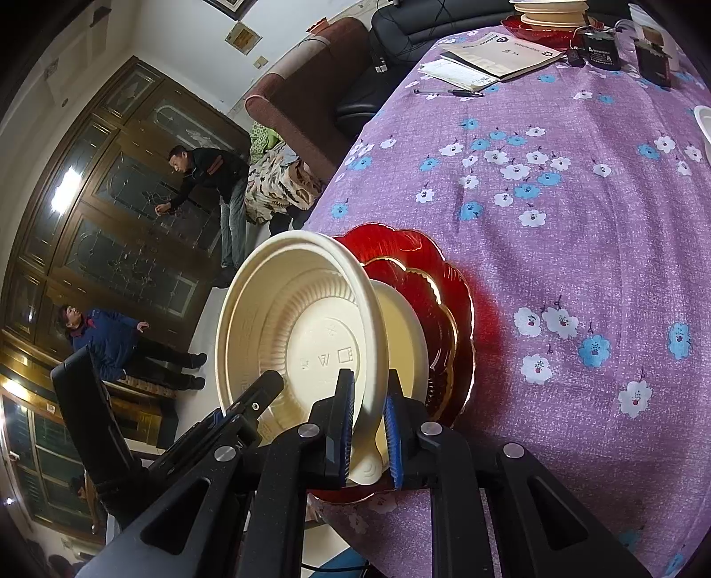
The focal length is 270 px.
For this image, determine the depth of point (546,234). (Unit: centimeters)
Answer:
16.1 cm.
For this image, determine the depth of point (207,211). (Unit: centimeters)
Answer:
253.4 cm.
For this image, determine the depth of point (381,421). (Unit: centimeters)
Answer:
10.6 cm.
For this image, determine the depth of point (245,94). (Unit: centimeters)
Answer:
200.6 cm.
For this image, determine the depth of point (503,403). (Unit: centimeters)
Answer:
14.1 cm.
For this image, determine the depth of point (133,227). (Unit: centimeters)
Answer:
193.0 cm.
